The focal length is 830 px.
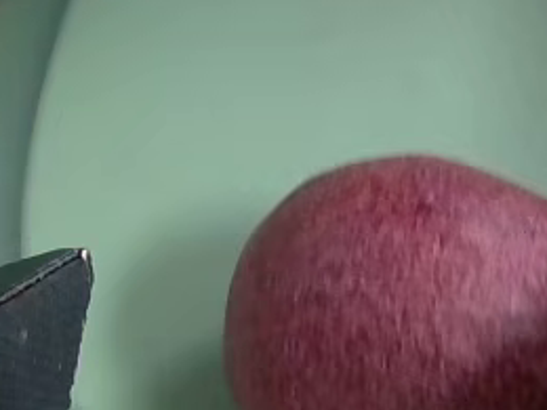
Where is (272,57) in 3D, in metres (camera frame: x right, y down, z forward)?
(0.000, -0.034, 0.195)

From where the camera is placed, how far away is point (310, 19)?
20.3cm

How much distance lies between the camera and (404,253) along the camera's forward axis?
4.29 inches

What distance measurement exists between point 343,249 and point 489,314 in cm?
2.0

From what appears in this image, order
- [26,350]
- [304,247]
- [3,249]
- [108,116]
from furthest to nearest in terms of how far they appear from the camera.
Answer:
[108,116]
[3,249]
[304,247]
[26,350]

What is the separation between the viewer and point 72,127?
176mm

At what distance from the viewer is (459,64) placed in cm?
20.0

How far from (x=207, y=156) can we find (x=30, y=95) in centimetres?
4.1

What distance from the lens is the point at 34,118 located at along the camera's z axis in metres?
0.177

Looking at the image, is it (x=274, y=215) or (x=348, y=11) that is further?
(x=348, y=11)

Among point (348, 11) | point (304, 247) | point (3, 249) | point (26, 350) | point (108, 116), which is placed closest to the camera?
point (26, 350)

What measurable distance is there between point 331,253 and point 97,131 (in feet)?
0.272

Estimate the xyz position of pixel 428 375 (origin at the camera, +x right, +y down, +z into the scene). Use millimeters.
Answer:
(19, 21, 104)

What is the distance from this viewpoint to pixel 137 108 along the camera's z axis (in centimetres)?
18.2

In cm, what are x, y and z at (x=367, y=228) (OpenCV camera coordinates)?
(1.3, 0.3, 11.1)

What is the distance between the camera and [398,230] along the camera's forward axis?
0.363 feet

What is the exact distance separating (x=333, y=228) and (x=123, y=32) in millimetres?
102

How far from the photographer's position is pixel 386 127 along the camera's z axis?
0.611 ft

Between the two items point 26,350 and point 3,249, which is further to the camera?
point 3,249

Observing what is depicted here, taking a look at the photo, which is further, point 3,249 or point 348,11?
point 348,11

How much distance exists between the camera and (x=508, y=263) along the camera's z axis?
0.109 metres

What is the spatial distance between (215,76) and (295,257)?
8.7 cm

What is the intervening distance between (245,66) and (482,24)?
0.209 ft
